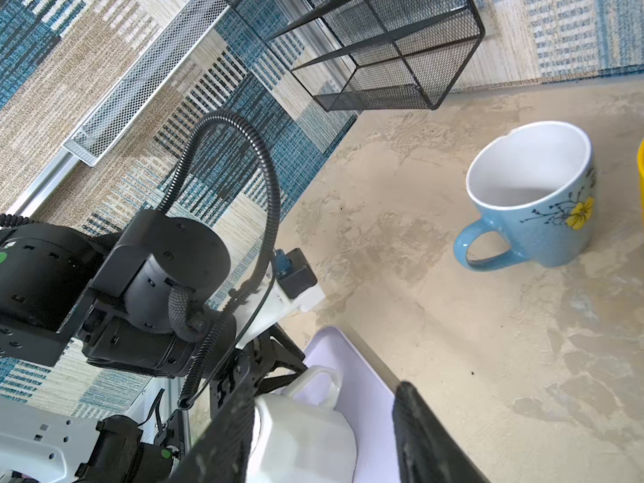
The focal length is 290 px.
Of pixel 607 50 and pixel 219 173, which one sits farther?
pixel 219 173

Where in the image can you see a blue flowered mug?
[533,197]

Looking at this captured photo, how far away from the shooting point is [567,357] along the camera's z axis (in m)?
0.236

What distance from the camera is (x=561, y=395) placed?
0.743ft

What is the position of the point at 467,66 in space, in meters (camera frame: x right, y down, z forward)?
(0.244, -0.274, 0.488)

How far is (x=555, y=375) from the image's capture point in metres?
0.235

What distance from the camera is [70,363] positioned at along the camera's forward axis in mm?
675

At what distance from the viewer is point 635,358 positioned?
8.28 inches

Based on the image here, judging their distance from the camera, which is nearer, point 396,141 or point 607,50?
point 607,50

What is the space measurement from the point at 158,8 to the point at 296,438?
0.713 m

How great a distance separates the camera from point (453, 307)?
320mm

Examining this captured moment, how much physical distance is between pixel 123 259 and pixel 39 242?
0.276 ft

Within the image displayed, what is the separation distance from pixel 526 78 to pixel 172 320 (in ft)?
1.771

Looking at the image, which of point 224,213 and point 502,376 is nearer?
point 502,376

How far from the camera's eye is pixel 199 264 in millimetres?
210

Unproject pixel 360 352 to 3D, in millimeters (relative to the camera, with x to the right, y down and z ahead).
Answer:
(48, 128, 371)

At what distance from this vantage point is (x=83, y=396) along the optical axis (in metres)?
0.711

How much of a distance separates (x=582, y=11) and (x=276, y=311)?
1.492ft
